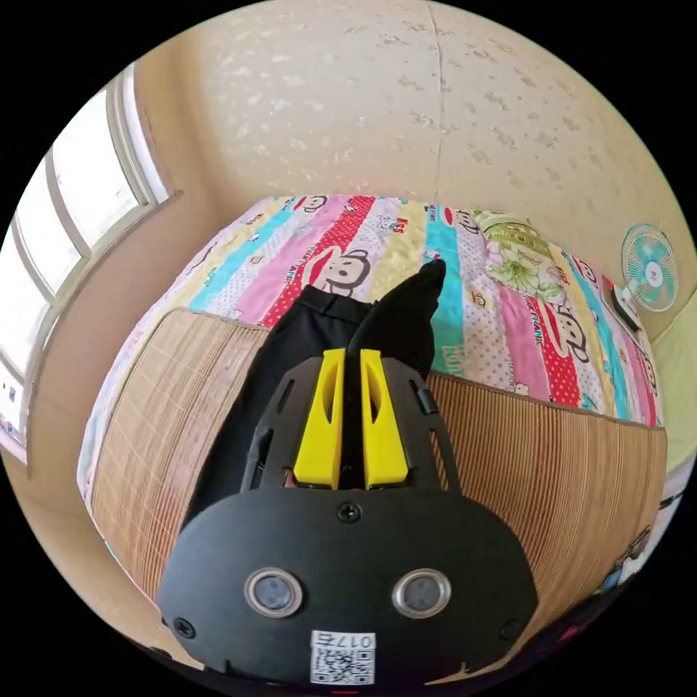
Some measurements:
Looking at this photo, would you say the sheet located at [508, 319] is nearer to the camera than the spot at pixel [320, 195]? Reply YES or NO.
YES
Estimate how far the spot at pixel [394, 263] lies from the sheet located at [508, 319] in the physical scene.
340 mm
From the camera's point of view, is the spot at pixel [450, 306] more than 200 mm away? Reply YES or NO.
YES
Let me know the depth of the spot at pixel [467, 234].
592 mm
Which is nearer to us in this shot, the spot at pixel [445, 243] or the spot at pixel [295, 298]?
the spot at pixel [295, 298]
